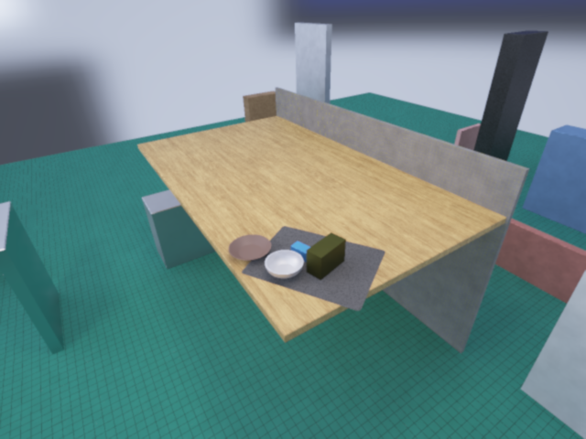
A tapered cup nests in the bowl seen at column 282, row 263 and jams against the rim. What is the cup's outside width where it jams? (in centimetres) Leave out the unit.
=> 11.5
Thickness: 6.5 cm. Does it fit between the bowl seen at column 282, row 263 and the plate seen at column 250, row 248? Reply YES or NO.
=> NO.
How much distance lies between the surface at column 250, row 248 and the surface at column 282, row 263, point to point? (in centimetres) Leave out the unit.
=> 15.1
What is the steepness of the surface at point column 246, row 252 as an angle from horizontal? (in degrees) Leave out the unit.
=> 1
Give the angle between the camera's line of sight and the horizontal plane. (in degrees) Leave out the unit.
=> 32
